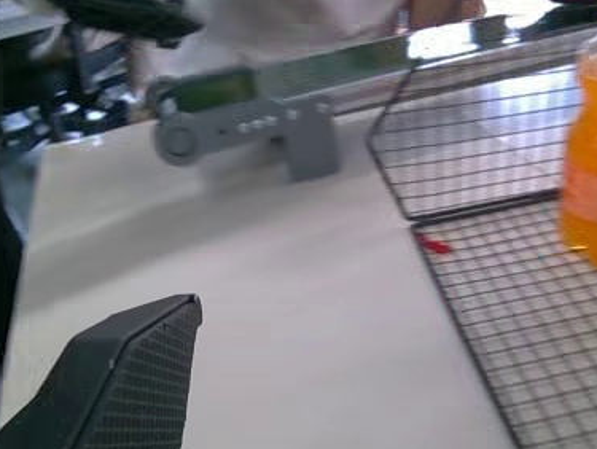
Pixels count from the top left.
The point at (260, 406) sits 32 centimetres from the camera.
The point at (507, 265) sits 39 centimetres from the camera.
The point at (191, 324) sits 10 centimetres from the camera.
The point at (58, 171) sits 63 centimetres from the camera.
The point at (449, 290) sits 38 centimetres from the camera.
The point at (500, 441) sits 27 centimetres from the camera.
